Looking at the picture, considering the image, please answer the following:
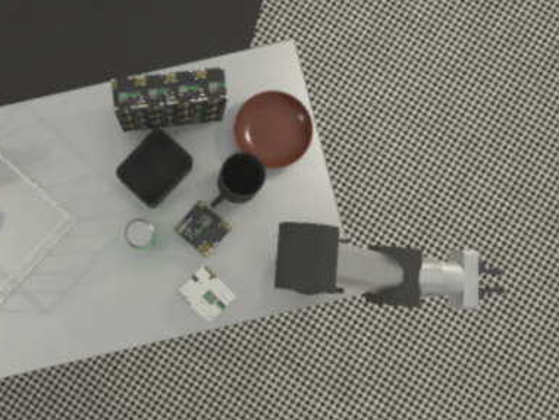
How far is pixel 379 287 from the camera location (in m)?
1.039

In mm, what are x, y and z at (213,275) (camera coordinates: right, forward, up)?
(-129, 1251, -126)

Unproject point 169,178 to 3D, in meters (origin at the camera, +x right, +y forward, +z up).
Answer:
(-0.220, 1.281, 0.063)

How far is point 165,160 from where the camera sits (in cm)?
128.3

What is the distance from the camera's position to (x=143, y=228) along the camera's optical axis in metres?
1.135

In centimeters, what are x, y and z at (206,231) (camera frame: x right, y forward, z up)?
(-14.4, 125.8, -4.2)

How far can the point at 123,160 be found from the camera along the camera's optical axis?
1.219 meters

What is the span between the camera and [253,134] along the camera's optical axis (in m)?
1.312

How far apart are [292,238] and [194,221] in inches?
15.54

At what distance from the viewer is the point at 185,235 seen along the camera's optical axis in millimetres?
1251

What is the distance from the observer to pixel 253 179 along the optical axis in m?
1.303

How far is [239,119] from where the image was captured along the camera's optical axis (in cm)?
129.5

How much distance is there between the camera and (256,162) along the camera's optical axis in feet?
4.040
